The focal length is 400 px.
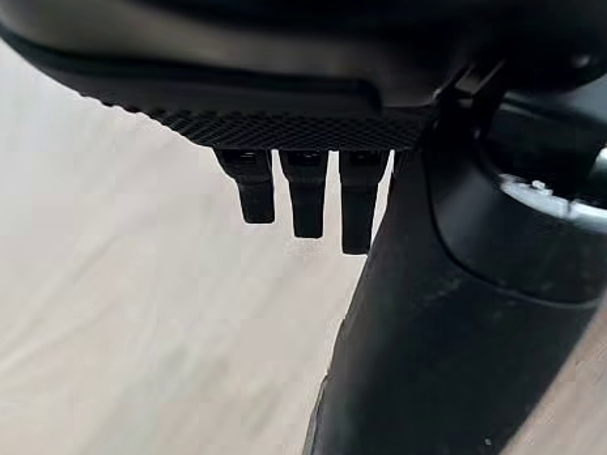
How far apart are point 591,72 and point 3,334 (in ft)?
0.91

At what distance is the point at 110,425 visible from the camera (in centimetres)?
25.8

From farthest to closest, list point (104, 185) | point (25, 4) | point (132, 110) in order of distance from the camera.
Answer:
point (104, 185) → point (132, 110) → point (25, 4)

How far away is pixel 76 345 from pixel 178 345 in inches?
2.10

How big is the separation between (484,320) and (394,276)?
16 mm

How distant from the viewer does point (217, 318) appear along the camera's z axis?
25.4cm

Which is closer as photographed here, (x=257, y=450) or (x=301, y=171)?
(x=301, y=171)

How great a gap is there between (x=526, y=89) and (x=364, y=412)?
66 millimetres

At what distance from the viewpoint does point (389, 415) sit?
0.252 ft

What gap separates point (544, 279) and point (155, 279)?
22.0 cm

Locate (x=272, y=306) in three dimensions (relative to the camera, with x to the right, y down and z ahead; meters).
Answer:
(-0.019, 0.051, 0.260)

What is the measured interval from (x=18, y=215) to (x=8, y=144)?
0.04 m

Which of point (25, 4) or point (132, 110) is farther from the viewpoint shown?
point (132, 110)

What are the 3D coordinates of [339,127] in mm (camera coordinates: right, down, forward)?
(7, -18, 71)

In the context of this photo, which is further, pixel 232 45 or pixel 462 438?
pixel 462 438

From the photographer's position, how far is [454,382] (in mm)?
67

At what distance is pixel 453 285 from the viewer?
0.06 metres

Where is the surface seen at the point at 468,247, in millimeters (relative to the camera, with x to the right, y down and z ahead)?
(24, 3, 56)

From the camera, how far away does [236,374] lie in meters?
0.27

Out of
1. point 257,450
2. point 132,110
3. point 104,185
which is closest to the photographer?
point 132,110

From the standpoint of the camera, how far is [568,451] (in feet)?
1.33

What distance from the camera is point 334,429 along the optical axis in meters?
0.09

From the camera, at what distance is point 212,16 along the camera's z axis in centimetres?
4.7
